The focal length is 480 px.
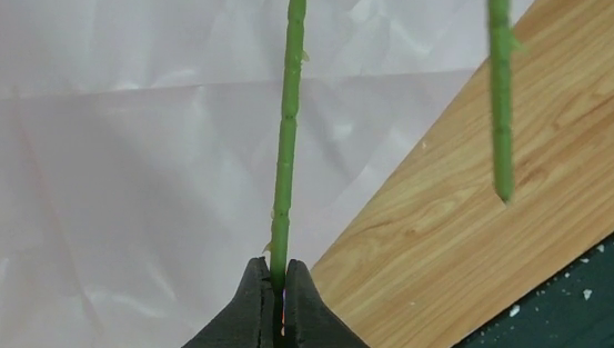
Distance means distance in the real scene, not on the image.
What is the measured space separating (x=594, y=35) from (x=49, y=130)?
265 mm

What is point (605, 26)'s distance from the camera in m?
0.25

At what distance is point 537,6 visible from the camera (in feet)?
0.79

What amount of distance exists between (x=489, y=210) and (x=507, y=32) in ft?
0.29

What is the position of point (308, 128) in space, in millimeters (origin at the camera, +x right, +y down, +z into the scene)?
(0, -21, 233)

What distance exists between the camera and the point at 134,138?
22.1 centimetres

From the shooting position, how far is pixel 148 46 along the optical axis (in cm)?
21.5

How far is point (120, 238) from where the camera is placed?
229 millimetres

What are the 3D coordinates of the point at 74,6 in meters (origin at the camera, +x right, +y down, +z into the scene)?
(-0.100, -0.072, 0.207)

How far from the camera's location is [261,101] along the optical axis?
0.746ft

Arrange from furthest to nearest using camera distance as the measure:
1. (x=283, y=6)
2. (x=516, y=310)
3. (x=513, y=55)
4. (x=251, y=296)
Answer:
(x=516, y=310)
(x=513, y=55)
(x=283, y=6)
(x=251, y=296)

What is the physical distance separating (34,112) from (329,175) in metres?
0.14

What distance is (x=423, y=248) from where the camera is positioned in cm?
25.6

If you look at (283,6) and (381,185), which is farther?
(381,185)

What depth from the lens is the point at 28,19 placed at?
0.20 m

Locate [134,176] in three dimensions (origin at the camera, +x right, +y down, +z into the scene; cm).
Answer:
(-8.2, 0.1, 22.4)

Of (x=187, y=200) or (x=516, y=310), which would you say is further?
(x=516, y=310)

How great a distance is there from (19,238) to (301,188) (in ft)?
0.45

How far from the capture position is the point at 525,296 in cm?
27.2

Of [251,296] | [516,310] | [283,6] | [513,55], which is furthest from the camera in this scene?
[516,310]

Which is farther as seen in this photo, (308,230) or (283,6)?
(308,230)

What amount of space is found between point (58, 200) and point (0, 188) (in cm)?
2.6

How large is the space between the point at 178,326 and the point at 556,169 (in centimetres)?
21.5
